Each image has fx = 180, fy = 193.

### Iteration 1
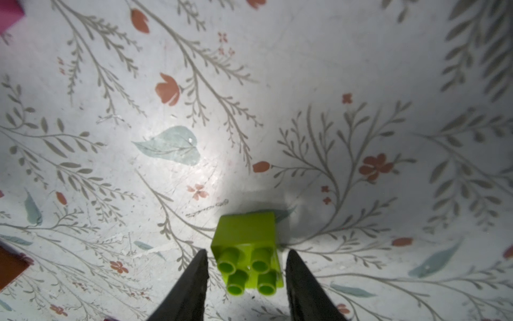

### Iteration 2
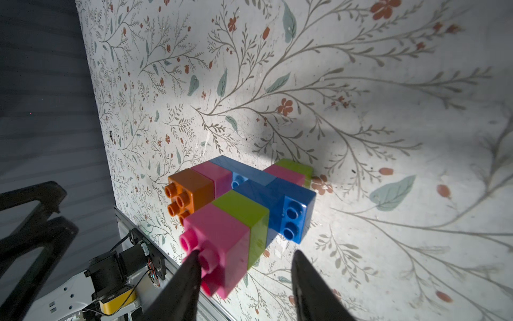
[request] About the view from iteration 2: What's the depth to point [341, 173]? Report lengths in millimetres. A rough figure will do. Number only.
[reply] 153
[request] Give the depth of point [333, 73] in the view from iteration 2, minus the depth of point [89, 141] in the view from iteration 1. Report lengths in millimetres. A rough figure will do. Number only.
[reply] 49
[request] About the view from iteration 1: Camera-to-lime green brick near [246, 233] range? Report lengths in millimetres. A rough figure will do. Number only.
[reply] 88
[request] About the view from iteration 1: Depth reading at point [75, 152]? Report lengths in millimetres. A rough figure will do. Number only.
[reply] 98
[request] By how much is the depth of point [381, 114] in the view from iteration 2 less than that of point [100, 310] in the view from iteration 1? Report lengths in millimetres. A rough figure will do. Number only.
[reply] 43
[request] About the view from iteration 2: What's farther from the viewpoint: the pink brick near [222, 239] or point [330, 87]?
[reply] point [330, 87]
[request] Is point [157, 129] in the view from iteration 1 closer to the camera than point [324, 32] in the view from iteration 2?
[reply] Yes
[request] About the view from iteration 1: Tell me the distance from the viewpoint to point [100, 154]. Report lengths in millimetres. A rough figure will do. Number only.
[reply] 96
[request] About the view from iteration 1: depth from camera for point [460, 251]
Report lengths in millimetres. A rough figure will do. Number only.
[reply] 93
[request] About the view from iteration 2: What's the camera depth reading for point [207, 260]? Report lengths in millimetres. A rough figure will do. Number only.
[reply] 83
